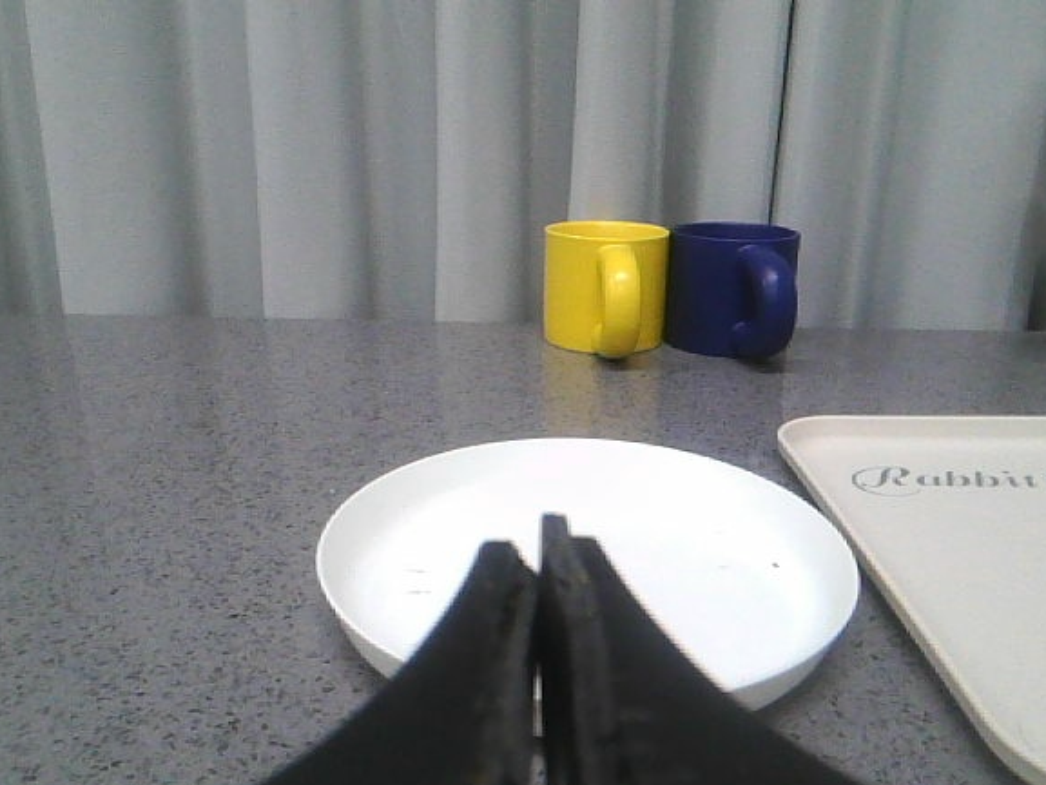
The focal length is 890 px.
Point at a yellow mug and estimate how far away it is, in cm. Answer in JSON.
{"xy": [602, 263], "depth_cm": 57.8}
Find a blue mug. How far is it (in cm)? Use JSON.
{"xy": [733, 294], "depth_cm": 59.6}
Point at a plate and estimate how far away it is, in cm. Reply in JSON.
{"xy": [736, 566], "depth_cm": 33.0}
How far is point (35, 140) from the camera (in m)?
0.672
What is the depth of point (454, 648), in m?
0.090
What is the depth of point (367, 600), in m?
0.301
